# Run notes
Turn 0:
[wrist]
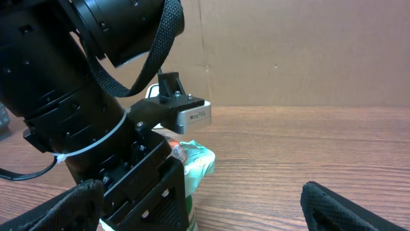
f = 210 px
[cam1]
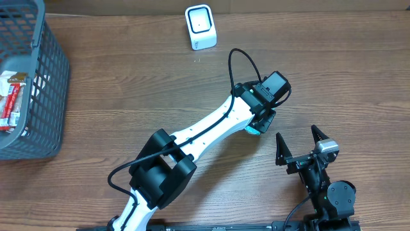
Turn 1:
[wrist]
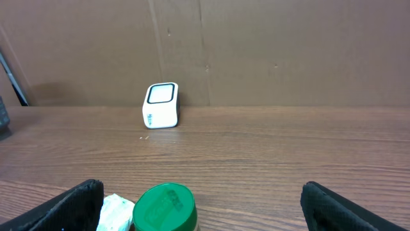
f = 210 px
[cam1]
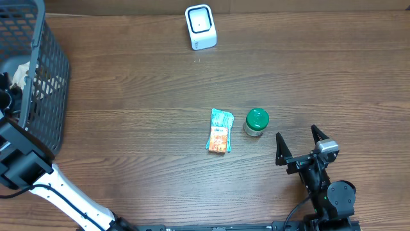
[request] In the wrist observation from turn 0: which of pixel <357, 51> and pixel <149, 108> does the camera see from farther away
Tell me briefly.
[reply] Pixel <357, 51> is farther.
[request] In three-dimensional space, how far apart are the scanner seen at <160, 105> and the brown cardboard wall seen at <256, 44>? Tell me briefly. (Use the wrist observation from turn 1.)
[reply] They're about 29.8 cm apart.
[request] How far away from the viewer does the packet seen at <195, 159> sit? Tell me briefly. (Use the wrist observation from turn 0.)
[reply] It's roughly 21.1 cm from the lens.
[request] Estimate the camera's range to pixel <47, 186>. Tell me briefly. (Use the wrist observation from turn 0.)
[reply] Approximately 39.0 cm.
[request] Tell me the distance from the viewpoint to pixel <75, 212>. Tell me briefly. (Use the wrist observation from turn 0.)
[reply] Looks like 7.6 cm.
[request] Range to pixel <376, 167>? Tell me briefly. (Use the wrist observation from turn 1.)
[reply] Pixel <376, 167> sits about 34.3 cm away.
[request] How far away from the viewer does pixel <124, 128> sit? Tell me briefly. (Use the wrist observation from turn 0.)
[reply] Roughly 16.0 cm.
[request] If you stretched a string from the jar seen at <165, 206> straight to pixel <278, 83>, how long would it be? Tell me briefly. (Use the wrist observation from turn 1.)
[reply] I get 47.3 cm.
